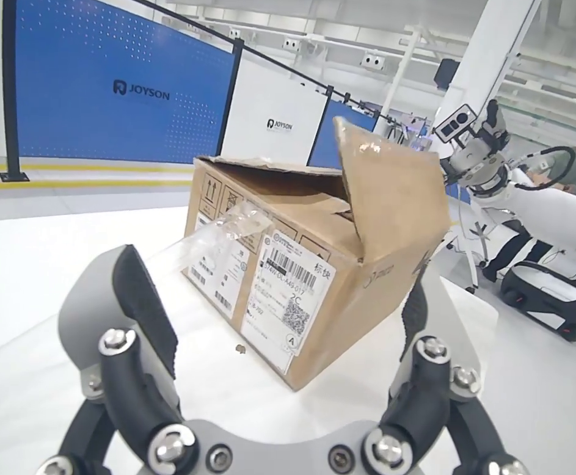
Range to the box near (281, 249) (cm)? Roughly is fine. Answer in JSON.

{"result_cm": 28}

Range to the surface at (383, 435) (cm)? Roughly is fine. Answer in JSON.

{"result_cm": 6}

Range to the surface at (262, 336) (cm)? Roughly is fine. Answer in JSON.

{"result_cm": 32}

